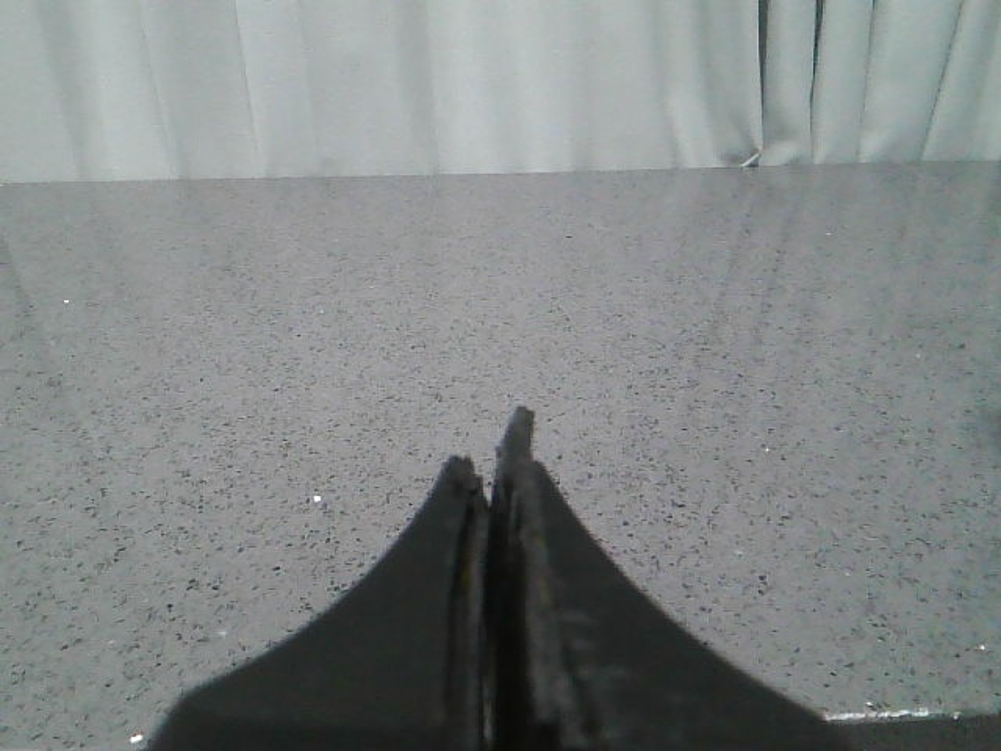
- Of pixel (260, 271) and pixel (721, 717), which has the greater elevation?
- Pixel (721, 717)
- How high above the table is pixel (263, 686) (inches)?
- 7.5 inches
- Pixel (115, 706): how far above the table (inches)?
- 0.0 inches
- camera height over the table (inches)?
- 9.5 inches
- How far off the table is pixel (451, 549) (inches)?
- 7.0 inches
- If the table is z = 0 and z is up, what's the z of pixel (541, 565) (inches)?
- 7.0 inches
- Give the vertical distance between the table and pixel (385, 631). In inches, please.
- 7.3 inches
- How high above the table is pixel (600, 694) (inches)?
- 7.4 inches
